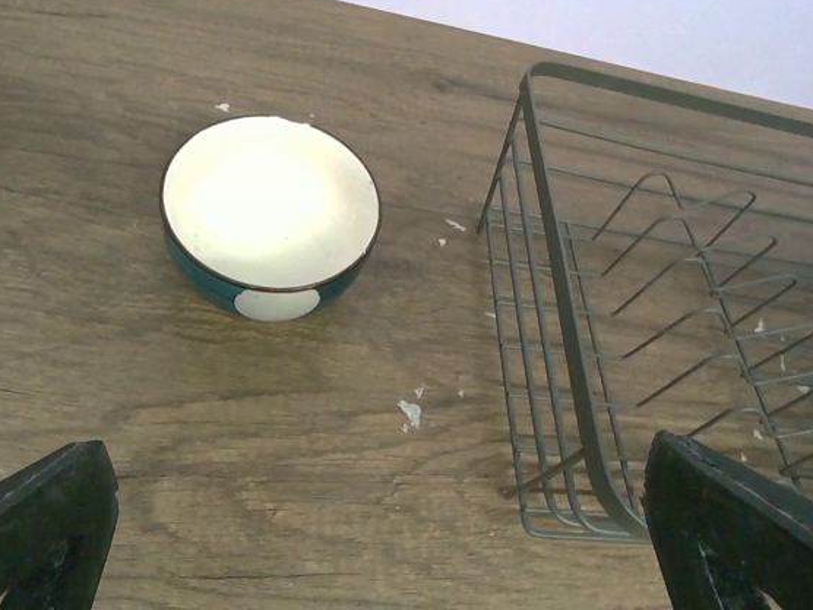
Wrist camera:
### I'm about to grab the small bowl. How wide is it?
11.0 centimeters.

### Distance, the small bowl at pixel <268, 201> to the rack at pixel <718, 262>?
34.2 centimeters.

